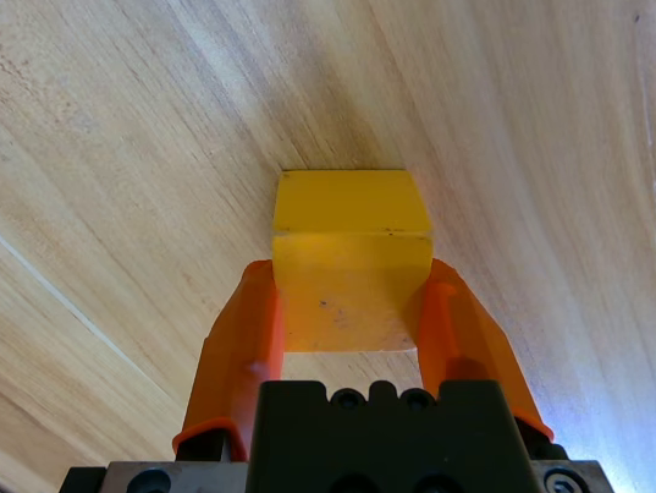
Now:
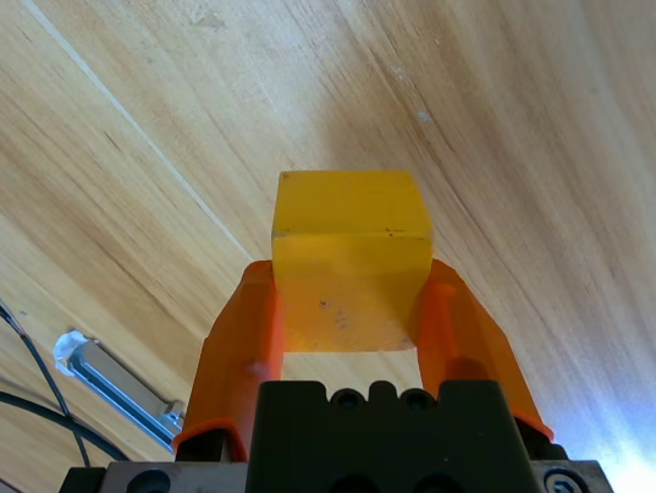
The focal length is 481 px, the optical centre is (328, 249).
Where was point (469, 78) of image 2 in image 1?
hidden
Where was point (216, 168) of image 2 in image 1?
[95, 278]
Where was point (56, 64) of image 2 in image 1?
out of view
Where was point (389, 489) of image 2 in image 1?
on the gripper
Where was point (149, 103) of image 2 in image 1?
[6, 205]
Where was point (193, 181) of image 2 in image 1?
[67, 291]
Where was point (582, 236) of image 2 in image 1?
hidden
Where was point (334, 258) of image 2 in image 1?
moved
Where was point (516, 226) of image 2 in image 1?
hidden
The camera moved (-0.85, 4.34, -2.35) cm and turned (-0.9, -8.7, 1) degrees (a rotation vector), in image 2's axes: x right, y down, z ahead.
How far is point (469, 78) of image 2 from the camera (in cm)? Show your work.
Same point in image 1: hidden, so can't triangulate
Depth by eye ≈ 17.3 cm
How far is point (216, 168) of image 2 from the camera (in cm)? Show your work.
Same point in image 1: (95, 278)
Lens distortion: small
Corrected for the turn = (95, 278) rotated by (0.9, 8.7, -1) degrees = (180, 272)
Shift in y = 272 - 168 = 104 px
Pixels from centre = 272 - 249 = 23 px
Depth = (focal length × move down - pixels from centre × move ahead) / shift = (481 × 4.34 - 23 × (-2.35)) / 104 = (2087.54 - (-54.05)) / 104 = 2141.59 / 104 = 20.6 cm
